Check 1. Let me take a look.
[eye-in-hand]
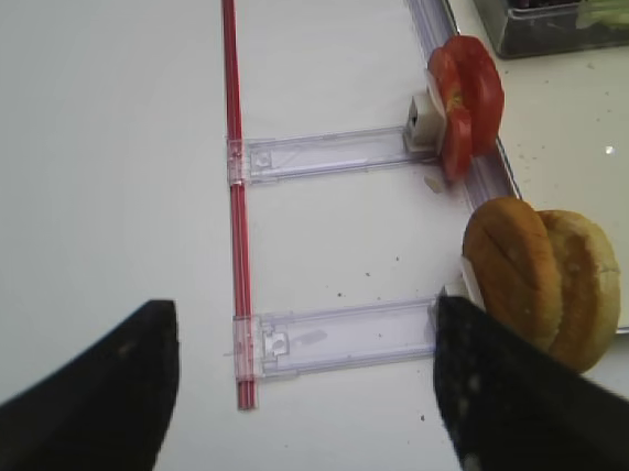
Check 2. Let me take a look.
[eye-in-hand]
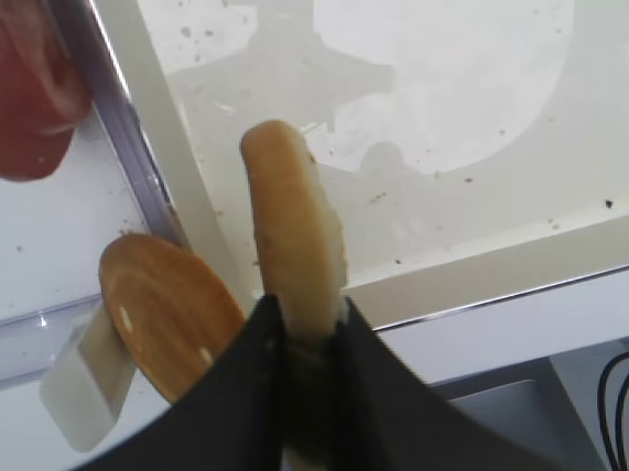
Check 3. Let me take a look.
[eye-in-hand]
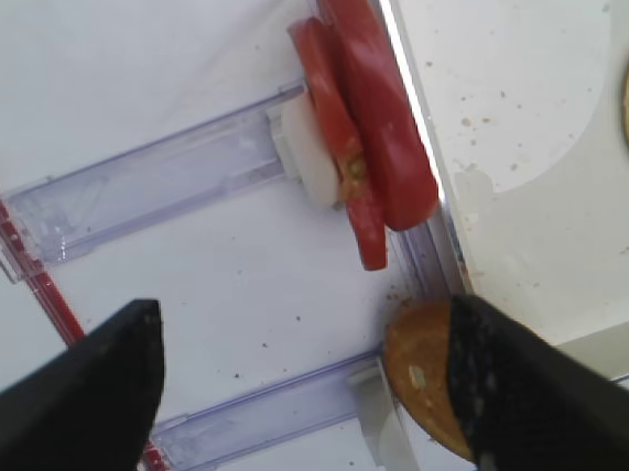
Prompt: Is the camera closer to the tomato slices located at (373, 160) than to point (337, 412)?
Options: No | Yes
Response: Yes

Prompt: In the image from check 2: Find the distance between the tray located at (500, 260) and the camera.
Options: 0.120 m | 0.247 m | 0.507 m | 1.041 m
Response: 0.247 m

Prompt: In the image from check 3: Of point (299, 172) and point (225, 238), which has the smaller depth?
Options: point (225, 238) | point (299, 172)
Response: point (299, 172)

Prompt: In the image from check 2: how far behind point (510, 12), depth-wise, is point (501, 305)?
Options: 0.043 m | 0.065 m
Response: 0.065 m

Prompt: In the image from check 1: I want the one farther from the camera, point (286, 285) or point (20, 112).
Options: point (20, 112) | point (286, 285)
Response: point (20, 112)

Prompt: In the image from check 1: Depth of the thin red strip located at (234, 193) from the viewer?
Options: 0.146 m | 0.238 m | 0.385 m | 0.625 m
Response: 0.385 m

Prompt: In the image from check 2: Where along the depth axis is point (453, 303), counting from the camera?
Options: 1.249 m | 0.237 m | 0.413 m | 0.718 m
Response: 0.237 m

